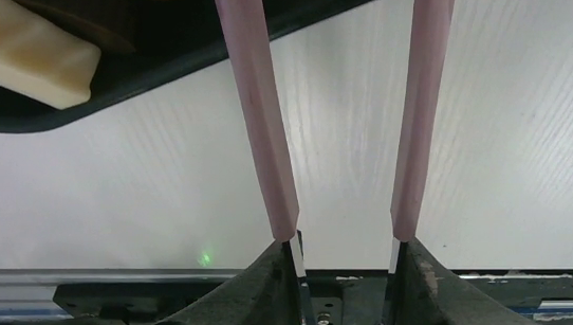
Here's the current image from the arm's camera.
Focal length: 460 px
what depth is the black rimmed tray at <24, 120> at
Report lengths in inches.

6.6

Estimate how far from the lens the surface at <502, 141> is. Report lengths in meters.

0.190

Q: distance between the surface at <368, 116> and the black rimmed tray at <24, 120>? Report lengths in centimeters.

12.2

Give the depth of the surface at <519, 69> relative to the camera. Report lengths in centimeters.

15.9

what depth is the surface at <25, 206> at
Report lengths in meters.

0.259

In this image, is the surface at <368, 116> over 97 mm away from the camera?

yes

